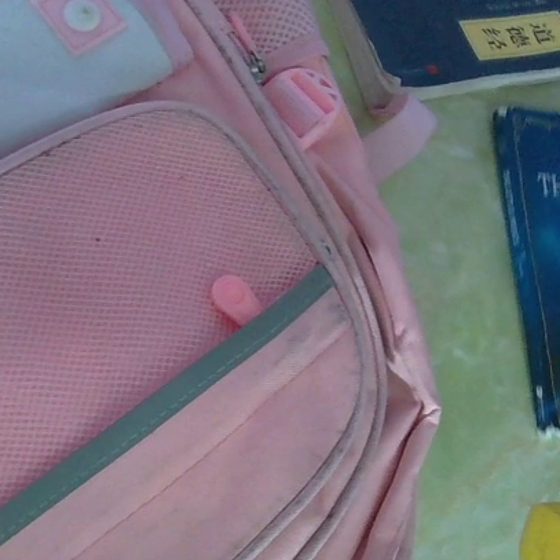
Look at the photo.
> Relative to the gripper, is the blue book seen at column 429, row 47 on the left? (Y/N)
N
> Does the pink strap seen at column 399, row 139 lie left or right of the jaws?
Right
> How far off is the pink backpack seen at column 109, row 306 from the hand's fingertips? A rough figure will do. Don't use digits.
Eleven centimetres
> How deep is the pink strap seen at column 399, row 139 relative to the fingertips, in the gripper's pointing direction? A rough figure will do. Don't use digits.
Twenty-seven centimetres
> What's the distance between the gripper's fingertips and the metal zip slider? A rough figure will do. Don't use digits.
Twenty-one centimetres
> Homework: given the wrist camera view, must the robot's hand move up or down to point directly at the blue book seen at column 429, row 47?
Up
